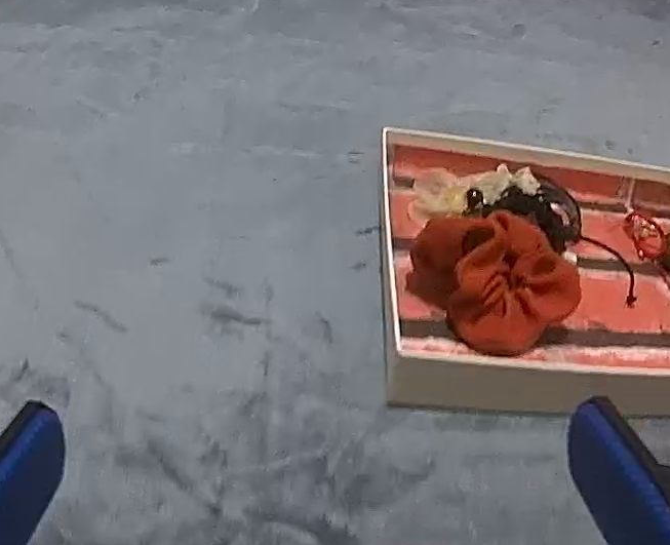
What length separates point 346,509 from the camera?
24.7 cm

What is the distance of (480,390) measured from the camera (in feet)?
0.93

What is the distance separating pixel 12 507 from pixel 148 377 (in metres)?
0.21

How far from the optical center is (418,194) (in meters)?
0.42

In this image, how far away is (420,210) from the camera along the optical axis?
0.43 meters

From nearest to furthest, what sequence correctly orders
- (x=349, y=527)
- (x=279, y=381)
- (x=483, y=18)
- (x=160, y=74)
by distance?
(x=349, y=527) → (x=279, y=381) → (x=160, y=74) → (x=483, y=18)

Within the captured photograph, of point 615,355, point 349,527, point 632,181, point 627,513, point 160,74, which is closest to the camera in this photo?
point 627,513

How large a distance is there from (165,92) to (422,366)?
0.40m

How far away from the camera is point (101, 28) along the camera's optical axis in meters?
0.70

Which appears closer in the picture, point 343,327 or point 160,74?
point 343,327

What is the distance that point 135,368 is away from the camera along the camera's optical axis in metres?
0.29

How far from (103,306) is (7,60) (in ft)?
1.43

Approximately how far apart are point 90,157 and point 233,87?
18.4cm

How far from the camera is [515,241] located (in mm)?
352

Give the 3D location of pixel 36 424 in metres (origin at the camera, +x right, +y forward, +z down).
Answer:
(-0.054, 0.104, 0.029)

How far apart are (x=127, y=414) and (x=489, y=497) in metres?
0.16

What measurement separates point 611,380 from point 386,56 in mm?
519

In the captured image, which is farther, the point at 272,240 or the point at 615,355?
the point at 272,240

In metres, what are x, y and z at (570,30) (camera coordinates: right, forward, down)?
(0.382, 0.910, -0.380)

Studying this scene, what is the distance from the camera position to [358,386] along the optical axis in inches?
11.92

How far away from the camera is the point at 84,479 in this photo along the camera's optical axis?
0.790 feet

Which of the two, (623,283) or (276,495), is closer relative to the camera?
(276,495)

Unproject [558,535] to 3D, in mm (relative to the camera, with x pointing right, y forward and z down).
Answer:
(95, 241, 113)
